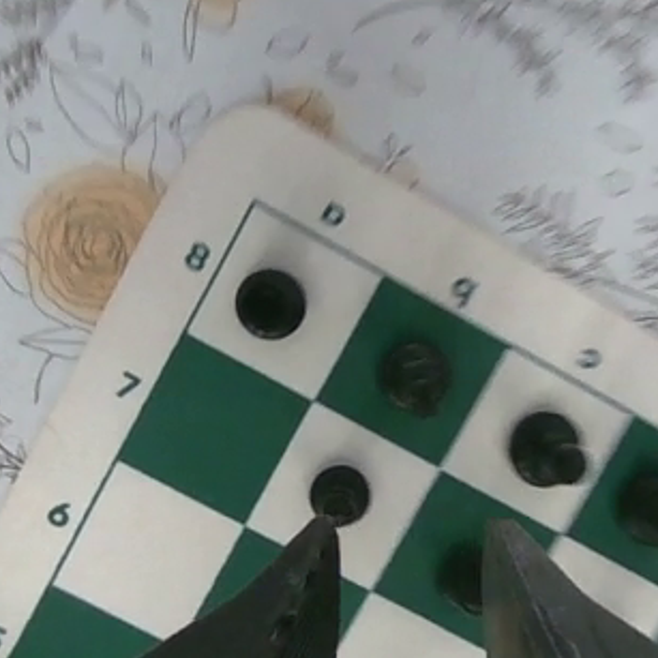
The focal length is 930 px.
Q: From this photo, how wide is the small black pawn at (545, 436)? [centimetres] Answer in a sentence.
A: The breadth of the small black pawn at (545, 436) is about 1.7 cm.
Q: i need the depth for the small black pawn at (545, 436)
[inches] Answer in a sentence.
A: The small black pawn at (545, 436) has a depth from the camera of 9.3 in.
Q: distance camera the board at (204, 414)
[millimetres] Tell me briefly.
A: The depth of the board at (204, 414) is 236 mm.
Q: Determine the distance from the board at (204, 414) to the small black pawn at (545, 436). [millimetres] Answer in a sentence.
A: A straight line from the board at (204, 414) to the small black pawn at (545, 436) would be 87 mm long.
